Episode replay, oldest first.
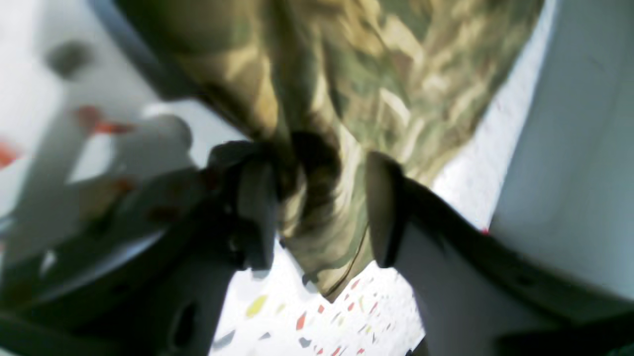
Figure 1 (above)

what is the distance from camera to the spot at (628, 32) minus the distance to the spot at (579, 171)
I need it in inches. -4.2
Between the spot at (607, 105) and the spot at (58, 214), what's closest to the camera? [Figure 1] spot at (58, 214)
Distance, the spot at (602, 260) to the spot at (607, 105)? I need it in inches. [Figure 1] 11.4
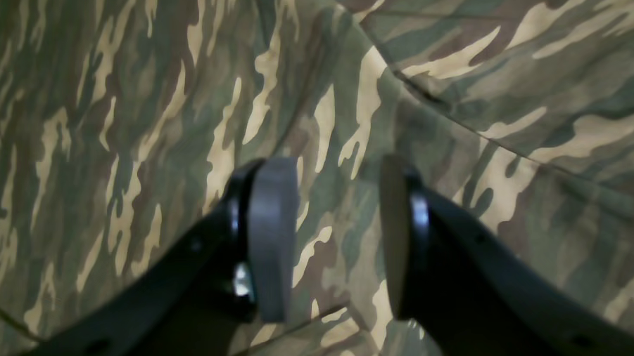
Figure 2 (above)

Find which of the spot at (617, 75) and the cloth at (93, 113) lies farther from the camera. cloth at (93, 113)
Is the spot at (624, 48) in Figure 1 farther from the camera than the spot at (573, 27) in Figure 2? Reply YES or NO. YES.
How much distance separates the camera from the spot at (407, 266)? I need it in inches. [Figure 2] 3.4
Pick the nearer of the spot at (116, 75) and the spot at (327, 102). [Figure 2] spot at (327, 102)
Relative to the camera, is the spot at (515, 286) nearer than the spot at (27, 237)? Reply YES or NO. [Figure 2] YES.
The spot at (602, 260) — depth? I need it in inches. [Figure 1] 19.0
